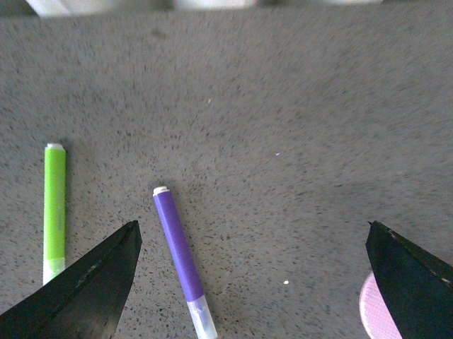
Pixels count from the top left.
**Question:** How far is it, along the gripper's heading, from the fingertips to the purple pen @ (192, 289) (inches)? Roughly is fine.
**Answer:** about 3 inches

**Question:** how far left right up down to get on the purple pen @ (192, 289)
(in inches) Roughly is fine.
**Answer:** 1 inch left / 5 inches down

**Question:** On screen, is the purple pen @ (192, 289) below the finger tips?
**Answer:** yes

